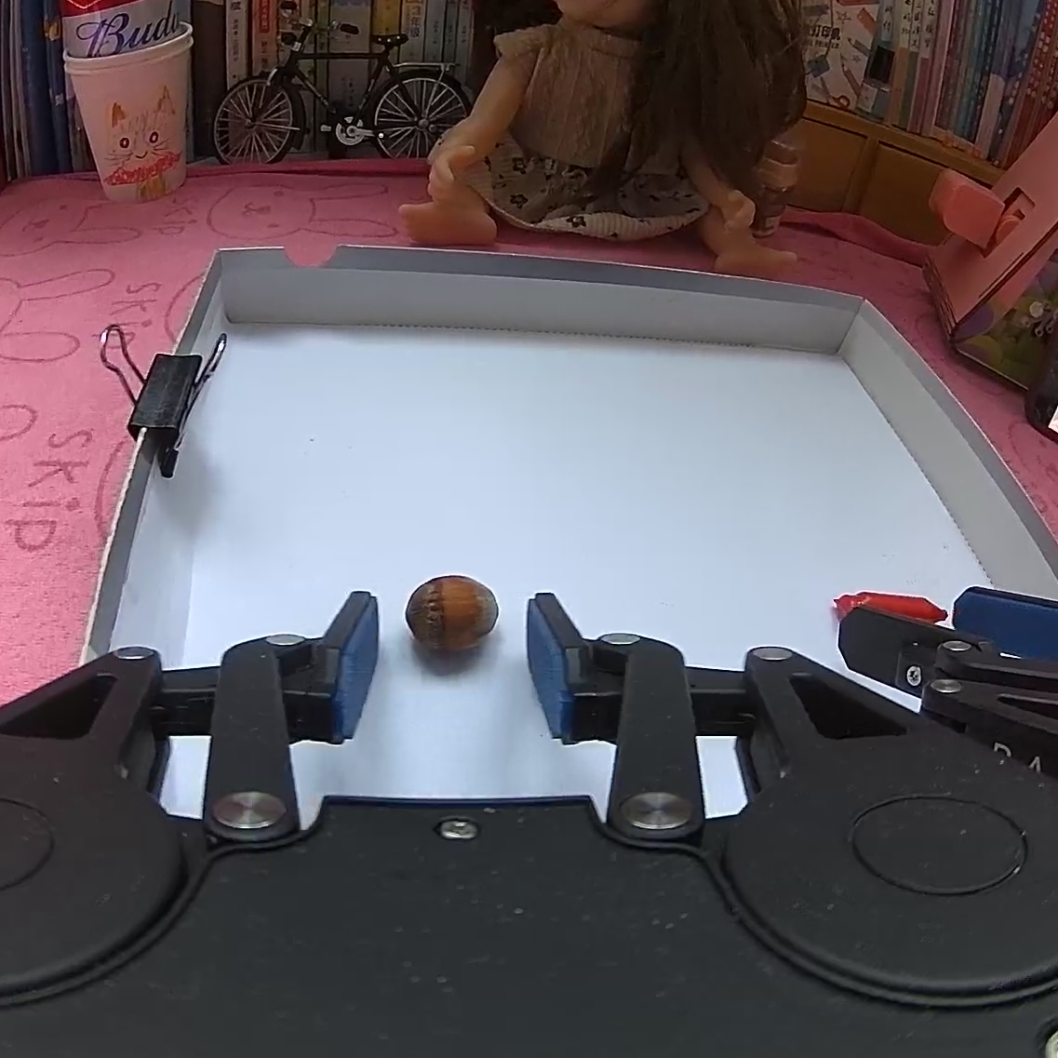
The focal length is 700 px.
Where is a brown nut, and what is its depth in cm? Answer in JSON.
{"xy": [451, 612], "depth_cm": 16.6}
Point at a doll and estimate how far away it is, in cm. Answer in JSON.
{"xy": [629, 69], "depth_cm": 32.3}
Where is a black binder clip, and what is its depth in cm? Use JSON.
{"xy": [168, 399], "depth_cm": 18.4}
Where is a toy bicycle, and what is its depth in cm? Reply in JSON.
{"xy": [341, 101], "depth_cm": 41.2}
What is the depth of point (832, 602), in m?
0.200
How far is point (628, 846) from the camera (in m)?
0.056
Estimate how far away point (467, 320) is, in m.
0.283
